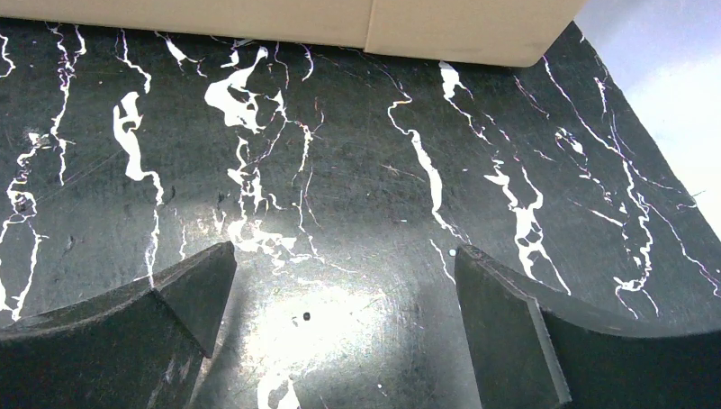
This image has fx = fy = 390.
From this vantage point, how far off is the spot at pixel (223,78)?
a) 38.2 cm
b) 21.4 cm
b
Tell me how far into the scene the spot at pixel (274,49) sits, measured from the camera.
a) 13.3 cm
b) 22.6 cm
b
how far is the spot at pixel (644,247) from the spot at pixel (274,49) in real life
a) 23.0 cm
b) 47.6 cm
a
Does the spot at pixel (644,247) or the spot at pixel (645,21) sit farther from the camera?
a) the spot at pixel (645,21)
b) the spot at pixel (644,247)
a
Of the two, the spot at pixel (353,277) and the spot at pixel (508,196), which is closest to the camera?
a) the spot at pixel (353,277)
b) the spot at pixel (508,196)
a
